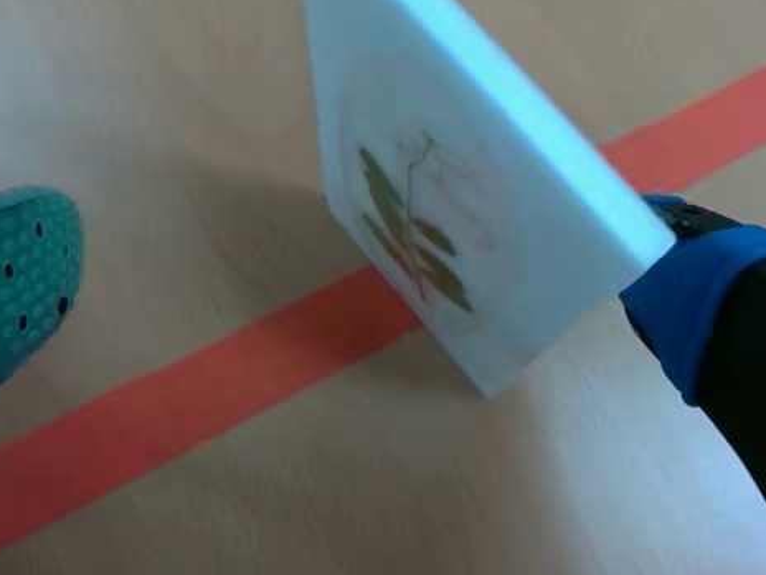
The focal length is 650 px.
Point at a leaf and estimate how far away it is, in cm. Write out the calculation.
Location: (438, 275)
Opposite edges: (416, 252), (471, 307)
Apparent size = sqrt((471 - 416)^2 + (307 - 252)^2) = 78 px
True size: about 1.5 cm
Depth = focal length * true size / apparent size = 650 * 1.5 / 78 = 12.5 cm
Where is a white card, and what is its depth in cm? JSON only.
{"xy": [471, 192], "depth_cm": 8.9}
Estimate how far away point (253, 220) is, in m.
0.170
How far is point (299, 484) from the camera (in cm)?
14.7
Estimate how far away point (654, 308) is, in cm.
9.7
